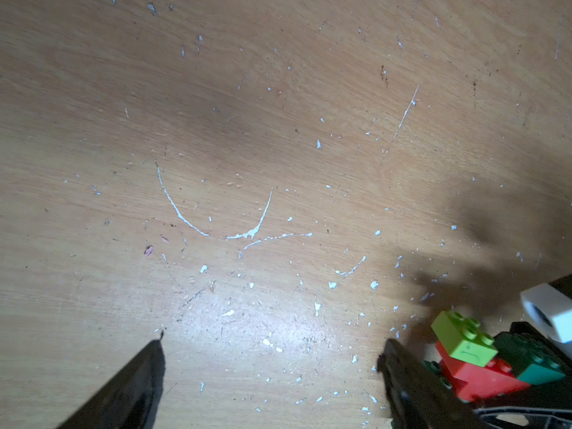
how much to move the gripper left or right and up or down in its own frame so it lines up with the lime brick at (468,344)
0.176 m right, 0.104 m down

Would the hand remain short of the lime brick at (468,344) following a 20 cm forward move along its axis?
no

